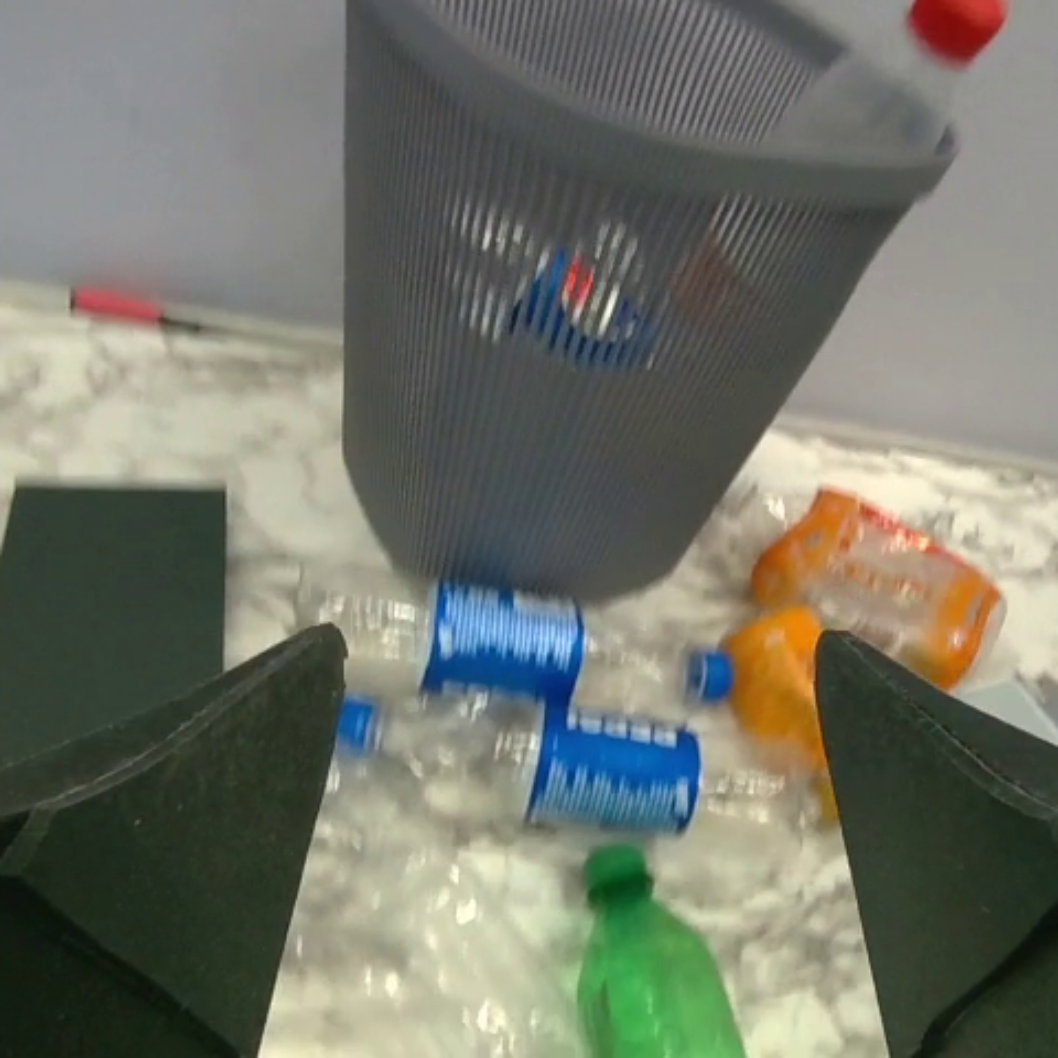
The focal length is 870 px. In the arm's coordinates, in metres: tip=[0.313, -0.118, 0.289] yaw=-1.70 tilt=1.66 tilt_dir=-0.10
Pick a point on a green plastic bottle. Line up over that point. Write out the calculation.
Green plastic bottle: pixel (651, 997)
Where the gripper would land: below the picture
Gap right in the picture: about 0.096 m
Gap up in the picture: about 0.020 m
Picture right, in the arm's axes = (cos(yaw), sin(yaw)) = (cos(-1.70), sin(-1.70)) = (-0.129, -0.992)
Picture up, in the arm's axes = (-sin(yaw), cos(yaw)) = (0.992, -0.129)
Move = gap right * picture right + gap up * picture up = 0.096 * (-0.129, -0.992) + 0.020 * (0.992, -0.129) = (0.007, -0.098) m
Target = tip + move = (0.313, -0.118) + (0.007, -0.098) = (0.320, -0.216) m
Distance to move = sqrt(0.007^2 + (-0.098)^2) = 0.098 m
Already lined up (within 0.02 m)? 0.098 >= 0.02, so no
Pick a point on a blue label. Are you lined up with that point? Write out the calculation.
Blue label: pixel (622, 772)
Where the gripper would land: below the picture
Gap right in the picture: about 0.082 m
Gap up in the picture: about 0.112 m
Picture right, in the arm's axes = (cos(yaw), sin(yaw)) = (cos(-1.70), sin(-1.70)) = (-0.129, -0.992)
Picture up, in the arm's axes = (-sin(yaw), cos(yaw)) = (0.992, -0.129)
Move = gap right * picture right + gap up * picture up = 0.082 * (-0.129, -0.992) + 0.112 * (0.992, -0.129) = (0.101, -0.096) m
Target = tip + move = (0.313, -0.118) + (0.101, -0.096) = (0.414, -0.214) m
Distance to move = sqrt(0.101^2 + (-0.096)^2) = 0.139 m
Lined up (within 0.02 m)? 0.139 >= 0.02, so no
